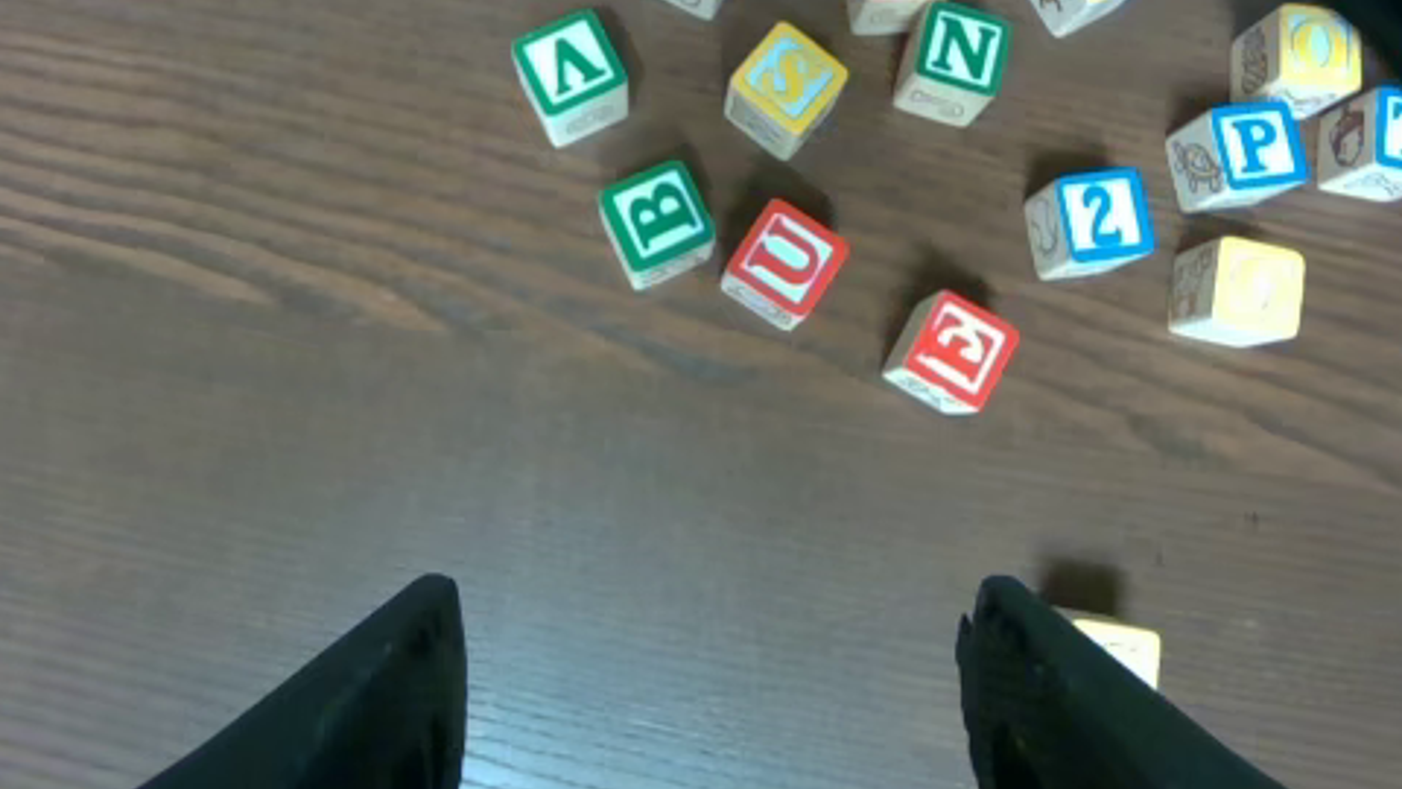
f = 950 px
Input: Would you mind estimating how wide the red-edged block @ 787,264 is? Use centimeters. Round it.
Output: 3 centimeters.
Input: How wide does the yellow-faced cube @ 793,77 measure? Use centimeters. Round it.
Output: 3 centimeters.
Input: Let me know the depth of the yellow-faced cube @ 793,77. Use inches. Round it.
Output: 12 inches.
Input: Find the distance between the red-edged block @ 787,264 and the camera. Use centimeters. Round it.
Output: 31 centimeters.
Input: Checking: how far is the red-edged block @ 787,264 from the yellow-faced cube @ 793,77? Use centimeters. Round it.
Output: 6 centimeters.
